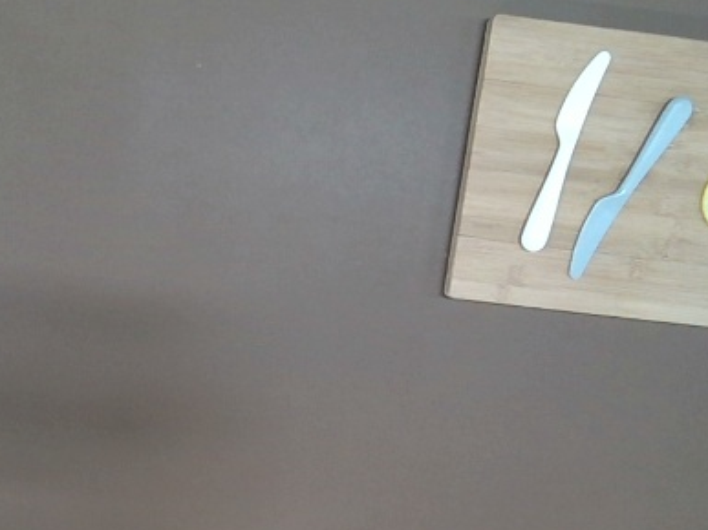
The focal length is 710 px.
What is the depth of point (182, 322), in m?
0.642
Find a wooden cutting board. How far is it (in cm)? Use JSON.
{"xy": [663, 267], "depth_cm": 63.6}
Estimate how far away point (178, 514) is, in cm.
68.0
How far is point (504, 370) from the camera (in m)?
0.661
